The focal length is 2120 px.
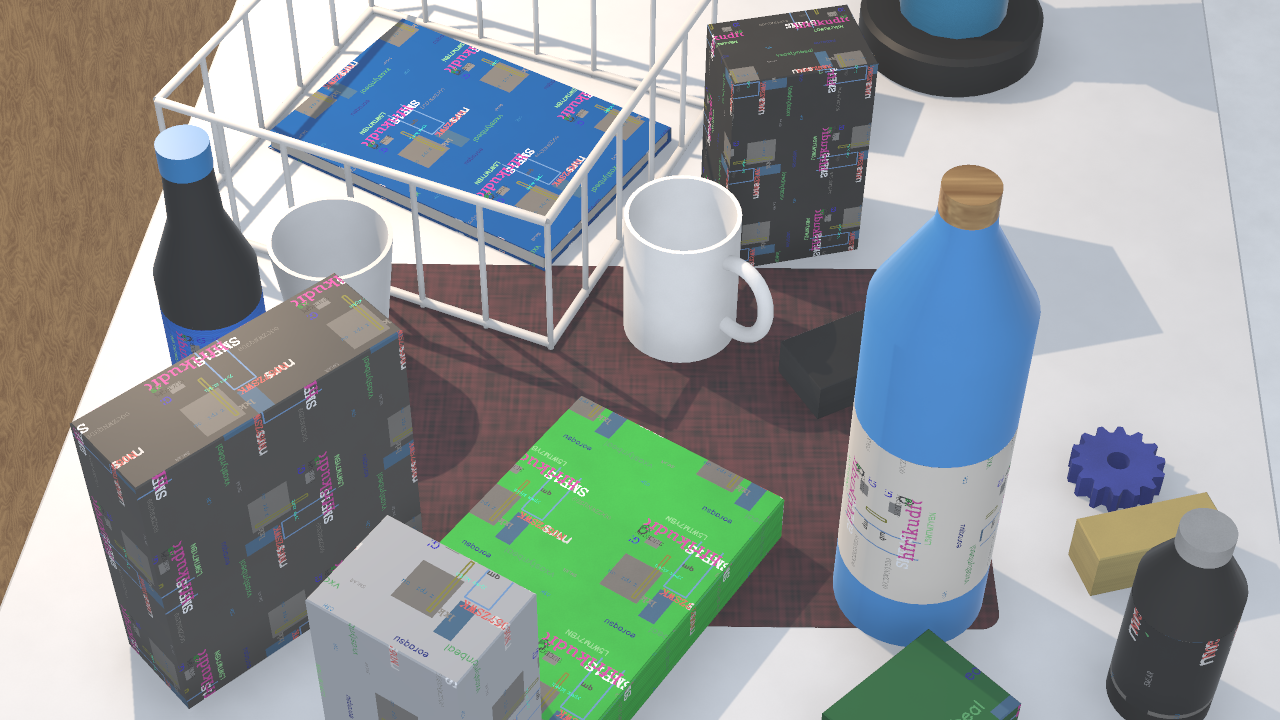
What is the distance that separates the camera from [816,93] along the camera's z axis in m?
1.336

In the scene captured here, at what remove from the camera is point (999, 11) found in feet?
5.096

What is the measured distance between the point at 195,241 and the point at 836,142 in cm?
42.4

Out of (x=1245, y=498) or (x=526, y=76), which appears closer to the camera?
(x=1245, y=498)

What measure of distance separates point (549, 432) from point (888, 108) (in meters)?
0.428

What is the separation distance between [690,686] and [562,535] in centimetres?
11.4

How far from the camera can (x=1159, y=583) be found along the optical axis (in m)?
1.108

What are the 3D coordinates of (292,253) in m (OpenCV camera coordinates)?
(-0.218, -0.067, 1.330)

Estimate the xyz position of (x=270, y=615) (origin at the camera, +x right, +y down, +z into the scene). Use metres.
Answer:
(-0.206, 0.142, 1.182)

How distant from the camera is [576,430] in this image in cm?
128.0

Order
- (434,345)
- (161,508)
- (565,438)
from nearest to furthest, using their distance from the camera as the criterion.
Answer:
1. (161,508)
2. (565,438)
3. (434,345)

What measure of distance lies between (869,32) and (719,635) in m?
0.548

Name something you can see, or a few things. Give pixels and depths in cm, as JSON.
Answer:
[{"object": "bottle", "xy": [935, 419], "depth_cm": 107.6}, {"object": "mug", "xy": [686, 285], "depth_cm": 132.0}]

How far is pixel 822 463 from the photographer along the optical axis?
4.296 ft

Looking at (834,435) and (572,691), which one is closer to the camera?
(572,691)

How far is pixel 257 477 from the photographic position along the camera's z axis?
1106mm

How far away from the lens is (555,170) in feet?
4.857

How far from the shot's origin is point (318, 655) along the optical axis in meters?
1.062
